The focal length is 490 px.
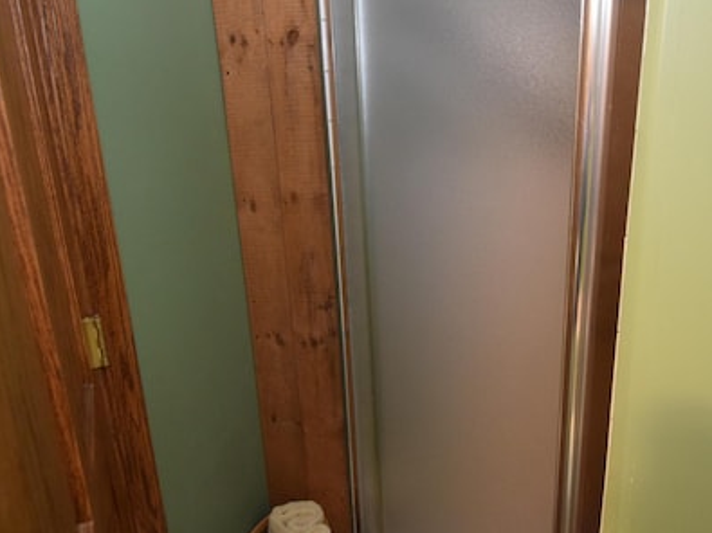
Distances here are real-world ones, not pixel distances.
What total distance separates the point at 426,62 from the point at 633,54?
1.58 ft

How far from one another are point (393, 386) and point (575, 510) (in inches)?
24.3

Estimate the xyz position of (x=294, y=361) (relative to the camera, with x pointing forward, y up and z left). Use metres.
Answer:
(1.48, -0.28, 0.18)

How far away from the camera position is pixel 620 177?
53cm

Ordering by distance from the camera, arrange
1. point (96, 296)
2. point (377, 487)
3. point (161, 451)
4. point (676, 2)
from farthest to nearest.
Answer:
point (377, 487), point (161, 451), point (96, 296), point (676, 2)

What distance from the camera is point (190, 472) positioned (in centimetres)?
125

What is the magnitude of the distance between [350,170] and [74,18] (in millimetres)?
644

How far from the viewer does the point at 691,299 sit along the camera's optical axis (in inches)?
20.0

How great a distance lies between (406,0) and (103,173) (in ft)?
2.20

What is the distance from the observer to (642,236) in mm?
509

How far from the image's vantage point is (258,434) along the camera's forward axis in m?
1.53

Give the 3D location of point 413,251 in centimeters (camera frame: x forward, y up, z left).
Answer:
(107, 3, -13)

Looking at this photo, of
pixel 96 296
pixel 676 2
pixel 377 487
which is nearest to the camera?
pixel 676 2

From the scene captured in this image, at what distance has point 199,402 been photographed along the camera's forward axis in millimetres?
1266

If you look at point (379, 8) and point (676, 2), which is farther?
point (379, 8)

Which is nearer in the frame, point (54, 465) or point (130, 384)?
point (54, 465)

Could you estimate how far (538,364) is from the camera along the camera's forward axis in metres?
0.77

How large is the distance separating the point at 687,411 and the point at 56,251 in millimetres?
850

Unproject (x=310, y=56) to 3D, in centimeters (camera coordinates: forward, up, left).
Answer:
(124, 54, 11)

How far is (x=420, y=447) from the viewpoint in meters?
1.18

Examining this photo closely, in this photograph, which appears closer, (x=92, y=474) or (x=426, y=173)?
(x=92, y=474)

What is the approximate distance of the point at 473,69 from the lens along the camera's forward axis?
0.80 m

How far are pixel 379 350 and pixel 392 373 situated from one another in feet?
0.26
